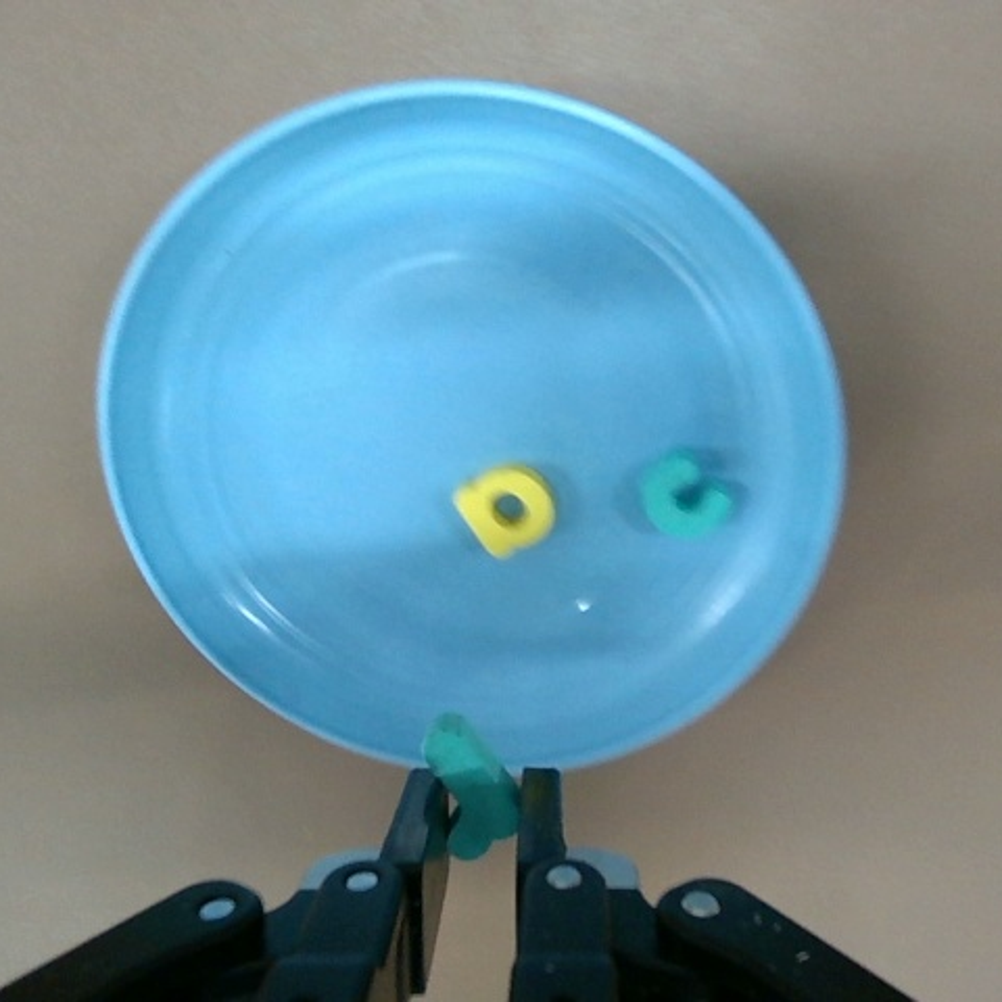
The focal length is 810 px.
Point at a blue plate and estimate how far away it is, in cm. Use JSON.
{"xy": [431, 282], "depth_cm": 21.4}
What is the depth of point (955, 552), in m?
0.25
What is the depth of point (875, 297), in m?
0.21
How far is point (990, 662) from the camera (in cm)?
26.2
